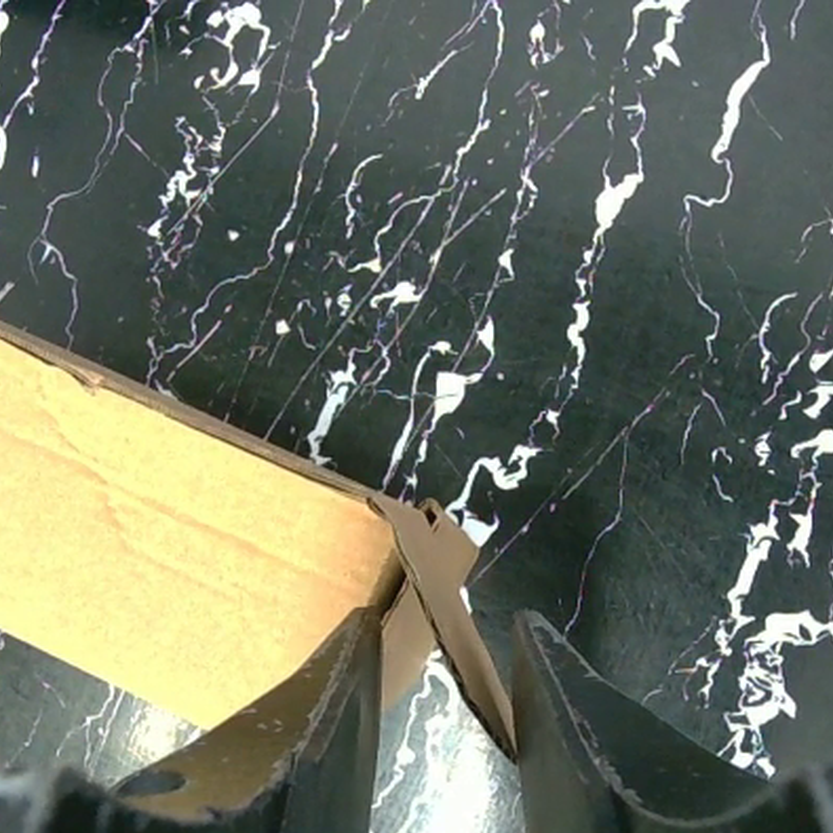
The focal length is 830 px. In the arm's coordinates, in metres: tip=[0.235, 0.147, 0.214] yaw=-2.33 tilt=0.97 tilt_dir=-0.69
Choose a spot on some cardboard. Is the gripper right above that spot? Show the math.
Cardboard: at (161, 549)
Going straight down, the gripper lands at: (499, 609)
Gap right in the picture ≈ -0.063 m
Gap up in the picture ≈ 0.015 m
Picture right, in the arm's axes = (cos(yaw), sin(yaw)) = (cos(-2.33), sin(-2.33)) = (-0.688, -0.725)
Picture up, in the arm's axes = (-sin(yaw), cos(yaw)) = (0.725, -0.688)
Move = gap right · picture right + gap up · picture up = -0.063 · (-0.688, -0.725) + 0.015 · (0.725, -0.688) = (0.054, 0.035) m
Goal = tip + move = (0.235, 0.147) + (0.054, 0.035) = (0.289, 0.182) m
Distance to move = √(0.054² + 0.035²) = 0.064 m
Lined up (within 0.02 m)? 0.064 ≥ 0.02, so no
